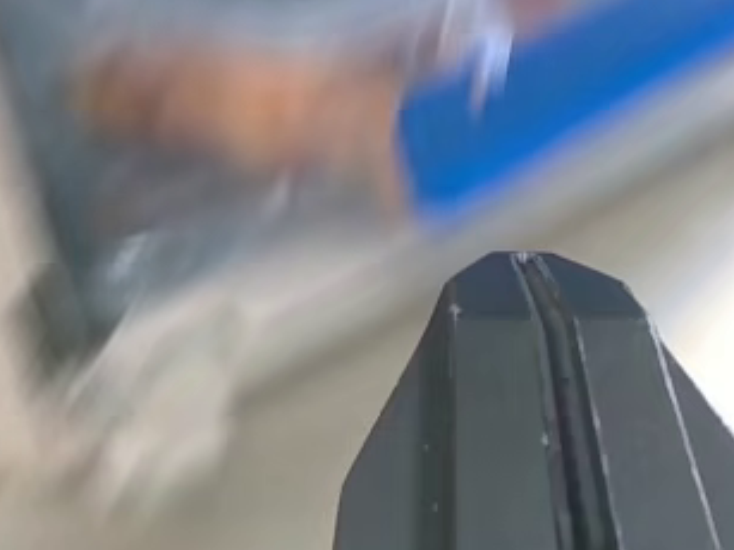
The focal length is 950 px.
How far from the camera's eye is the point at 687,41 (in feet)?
0.710

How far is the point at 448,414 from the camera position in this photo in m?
0.068

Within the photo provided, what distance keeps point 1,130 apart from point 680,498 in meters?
0.136

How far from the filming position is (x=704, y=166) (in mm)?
258

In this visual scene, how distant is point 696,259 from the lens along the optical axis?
0.224 meters

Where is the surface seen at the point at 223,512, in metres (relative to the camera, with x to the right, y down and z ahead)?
(-0.025, 0.042, 0.173)

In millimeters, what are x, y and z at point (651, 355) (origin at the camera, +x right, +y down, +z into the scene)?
(22, 6, 73)

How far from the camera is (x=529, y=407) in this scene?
68 millimetres

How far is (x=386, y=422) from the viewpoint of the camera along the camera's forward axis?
7.2cm

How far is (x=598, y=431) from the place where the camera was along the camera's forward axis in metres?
0.066

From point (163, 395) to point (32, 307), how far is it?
2.9 cm

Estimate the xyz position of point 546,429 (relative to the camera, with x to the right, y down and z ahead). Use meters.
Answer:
(0.013, 0.011, 0.066)

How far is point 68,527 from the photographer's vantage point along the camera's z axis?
0.174 m

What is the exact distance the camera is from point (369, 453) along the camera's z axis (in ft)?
0.227
